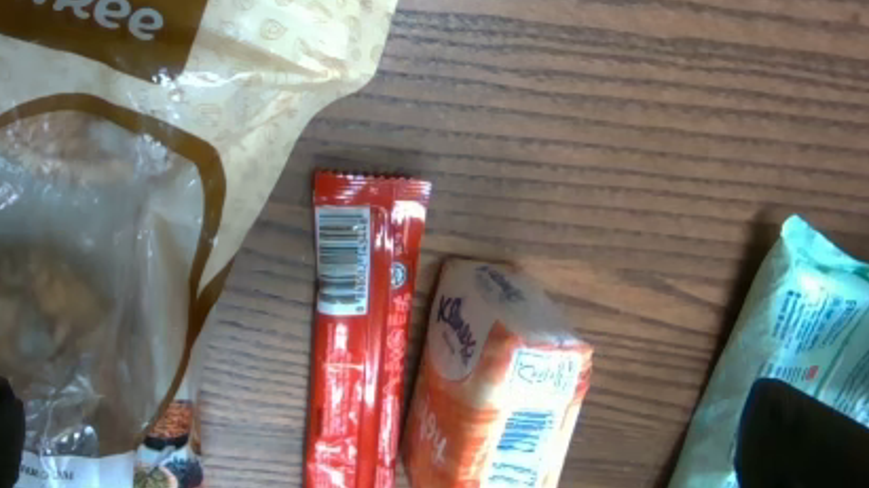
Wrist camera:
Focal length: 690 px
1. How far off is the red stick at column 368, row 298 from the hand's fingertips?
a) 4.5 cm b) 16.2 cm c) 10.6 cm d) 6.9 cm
c)
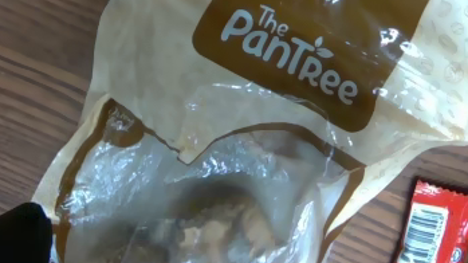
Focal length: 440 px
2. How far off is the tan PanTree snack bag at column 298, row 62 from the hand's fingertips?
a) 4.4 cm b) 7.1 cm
b)
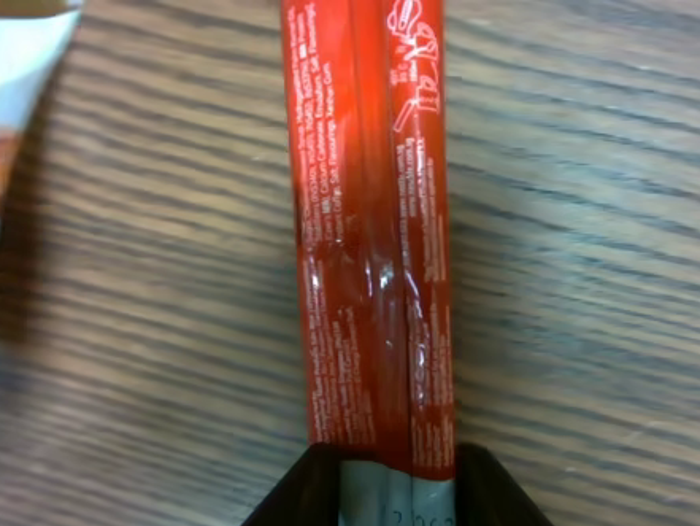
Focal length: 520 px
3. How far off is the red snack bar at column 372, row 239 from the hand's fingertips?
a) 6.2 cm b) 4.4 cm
b)
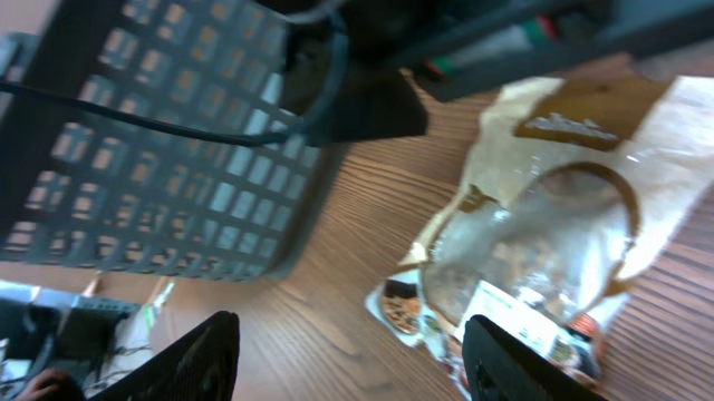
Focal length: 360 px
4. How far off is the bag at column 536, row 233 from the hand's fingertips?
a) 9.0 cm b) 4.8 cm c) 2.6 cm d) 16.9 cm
d)
